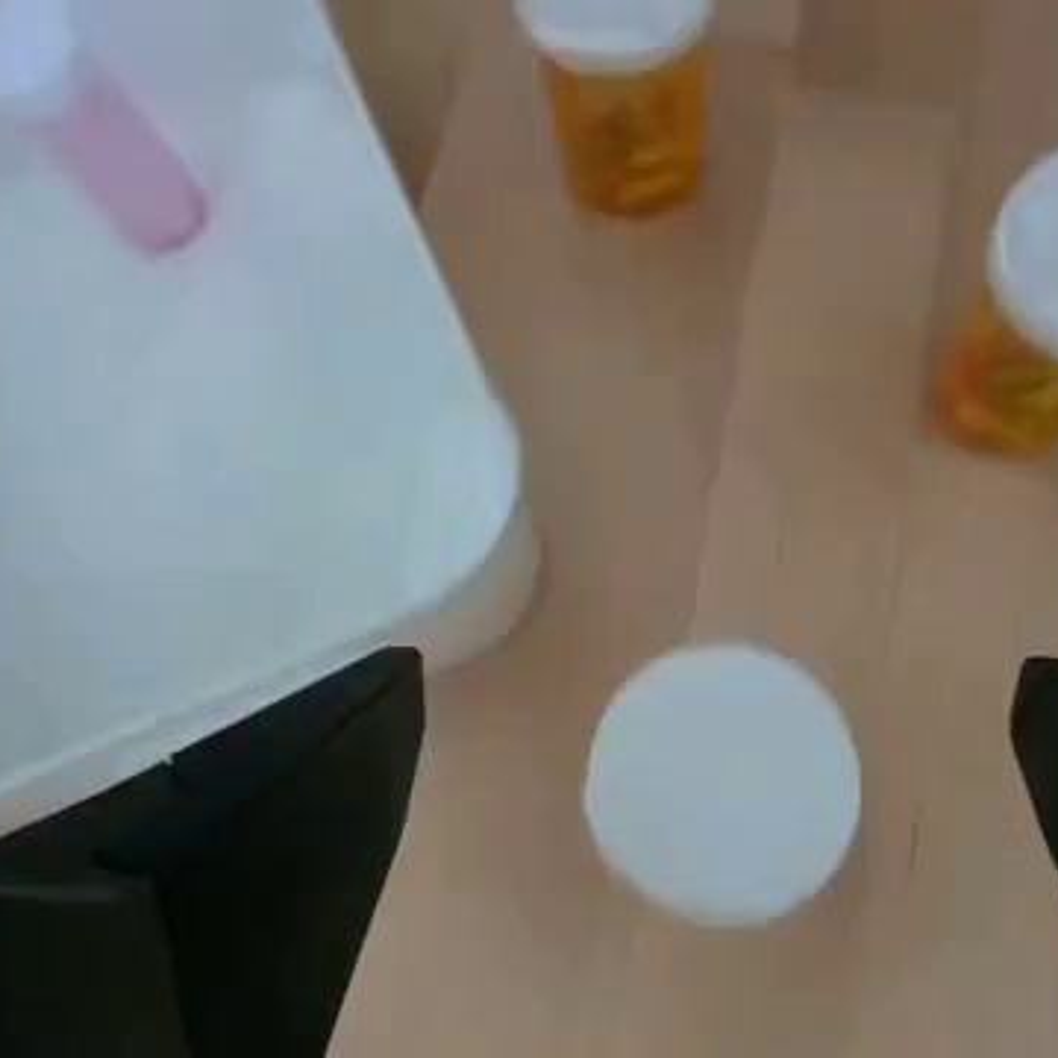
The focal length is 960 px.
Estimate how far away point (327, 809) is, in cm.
8.3
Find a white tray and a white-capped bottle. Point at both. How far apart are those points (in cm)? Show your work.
White tray: at (42, 468), depth: about 24.2 cm
White-capped bottle: at (721, 786), depth: about 15.5 cm
Difference across the image: about 17.6 cm
Depth difference = 24.2 - 15.5 = 8.7 cm
Straight-line distance = sqrt(difference across the image^2 + depth difference^2) = sqrt(17.6^2 + 8.7^2) = 19.6 cm
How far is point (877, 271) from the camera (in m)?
0.249
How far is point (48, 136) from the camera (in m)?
0.213
